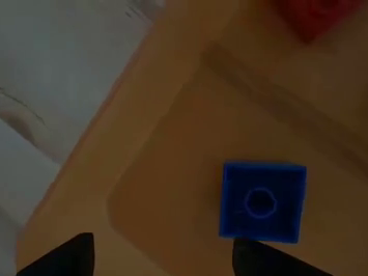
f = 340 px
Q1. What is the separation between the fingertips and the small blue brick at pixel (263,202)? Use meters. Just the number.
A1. 0.055

